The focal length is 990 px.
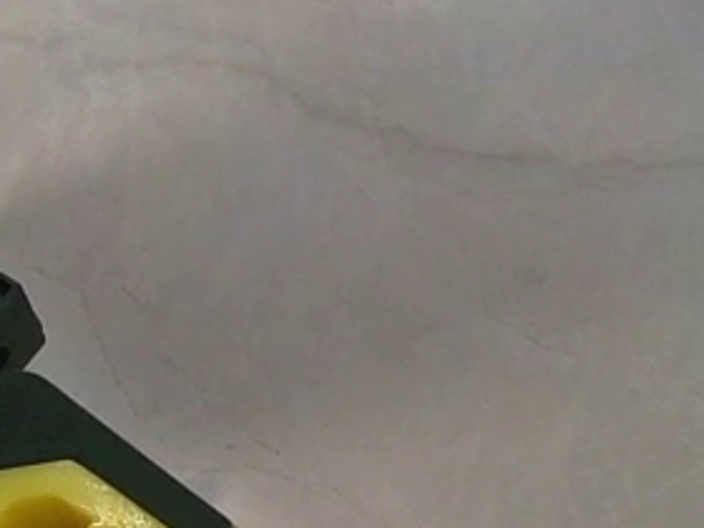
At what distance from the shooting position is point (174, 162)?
406 millimetres

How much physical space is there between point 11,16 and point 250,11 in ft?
0.385

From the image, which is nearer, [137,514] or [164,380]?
[137,514]

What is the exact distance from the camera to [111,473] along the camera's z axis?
12.4 centimetres

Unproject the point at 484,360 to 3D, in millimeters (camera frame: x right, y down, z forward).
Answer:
(45, 33, 338)

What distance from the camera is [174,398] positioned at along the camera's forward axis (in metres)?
0.348

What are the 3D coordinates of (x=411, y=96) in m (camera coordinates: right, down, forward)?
(0.023, -0.065, 0.404)

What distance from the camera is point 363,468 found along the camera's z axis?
12.72 inches

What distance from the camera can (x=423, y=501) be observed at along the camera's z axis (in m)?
0.314

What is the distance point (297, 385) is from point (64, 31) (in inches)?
8.55

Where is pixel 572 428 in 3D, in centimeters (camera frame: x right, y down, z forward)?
(7.1, 5.4, 32.0)

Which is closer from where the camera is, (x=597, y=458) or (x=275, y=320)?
(x=597, y=458)

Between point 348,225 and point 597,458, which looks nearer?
point 597,458

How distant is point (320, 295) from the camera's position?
14.24 inches

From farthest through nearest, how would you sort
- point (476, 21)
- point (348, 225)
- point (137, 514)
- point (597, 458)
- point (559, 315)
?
point (476, 21)
point (348, 225)
point (559, 315)
point (597, 458)
point (137, 514)

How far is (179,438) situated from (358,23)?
19.4 centimetres

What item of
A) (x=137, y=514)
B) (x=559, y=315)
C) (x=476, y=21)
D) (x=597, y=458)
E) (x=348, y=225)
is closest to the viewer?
(x=137, y=514)

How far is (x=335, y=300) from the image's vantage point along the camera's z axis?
0.359 meters

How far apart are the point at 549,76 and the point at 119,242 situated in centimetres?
17.9

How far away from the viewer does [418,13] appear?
0.426 metres

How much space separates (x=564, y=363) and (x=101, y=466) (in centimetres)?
23.3

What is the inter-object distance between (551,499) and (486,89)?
168mm

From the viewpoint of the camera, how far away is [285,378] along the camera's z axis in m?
0.346
